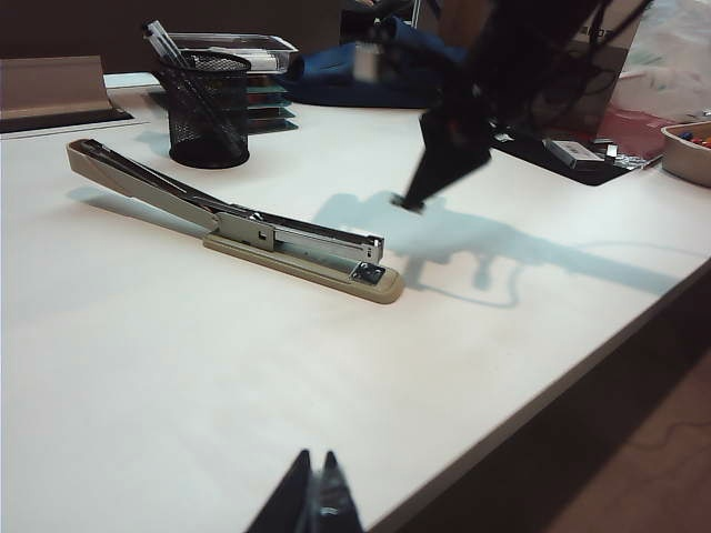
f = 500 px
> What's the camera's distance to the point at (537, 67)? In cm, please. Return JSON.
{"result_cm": 34.1}
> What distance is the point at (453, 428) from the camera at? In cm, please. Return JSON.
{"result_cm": 27.9}
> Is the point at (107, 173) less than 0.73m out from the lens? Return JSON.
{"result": true}
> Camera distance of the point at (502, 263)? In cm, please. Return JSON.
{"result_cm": 43.4}
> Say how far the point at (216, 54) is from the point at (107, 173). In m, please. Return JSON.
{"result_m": 0.209}
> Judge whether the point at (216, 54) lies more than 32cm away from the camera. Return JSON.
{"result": true}
